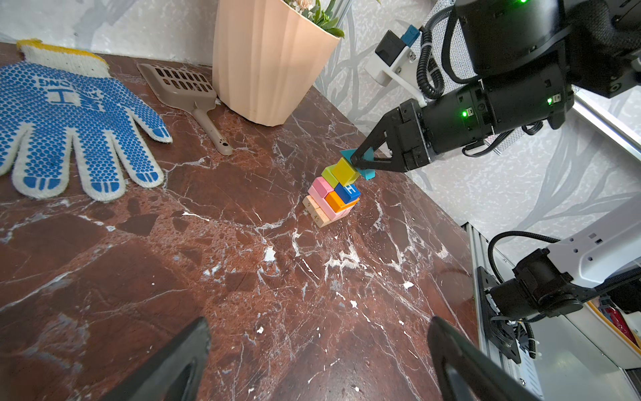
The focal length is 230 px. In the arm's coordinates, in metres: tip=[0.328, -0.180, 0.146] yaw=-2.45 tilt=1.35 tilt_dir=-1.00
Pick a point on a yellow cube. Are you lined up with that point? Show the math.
Yellow cube: at (346, 169)
Spot straight below the gripper: (232, 397)
Error right in the image: about 0.079 m
Error up in the image: about 0.233 m
Image right, in the arm's axes = (cos(yaw), sin(yaw)) = (cos(-2.45), sin(-2.45)) = (-0.770, -0.638)
Image up, in the arm's axes = (-sin(yaw), cos(yaw)) = (0.638, -0.770)
Move = error right * image right + error up * image up = 0.079 * (-0.770, -0.638) + 0.233 * (0.638, -0.770) = (0.088, -0.230) m
Goal = tip + move = (0.328, -0.180) + (0.088, -0.230) = (0.416, -0.410) m
Distance to move = sqrt(0.088^2 + (-0.230)^2) = 0.246 m
Lined up (within 0.02 m)? 0.246 >= 0.02, so no
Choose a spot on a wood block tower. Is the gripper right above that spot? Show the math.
Wood block tower: at (333, 194)
Spot straight below the gripper: (232, 397)
Error right in the image: about 0.078 m
Error up in the image: about 0.223 m
Image right, in the arm's axes = (cos(yaw), sin(yaw)) = (cos(-2.45), sin(-2.45)) = (-0.770, -0.638)
Image up, in the arm's axes = (-sin(yaw), cos(yaw)) = (0.638, -0.770)
Move = error right * image right + error up * image up = 0.078 * (-0.770, -0.638) + 0.223 * (0.638, -0.770) = (0.082, -0.221) m
Goal = tip + move = (0.328, -0.180) + (0.082, -0.221) = (0.410, -0.401) m
Distance to move = sqrt(0.082^2 + (-0.221)^2) = 0.236 m
Lined up (within 0.02 m)? 0.236 >= 0.02, so no
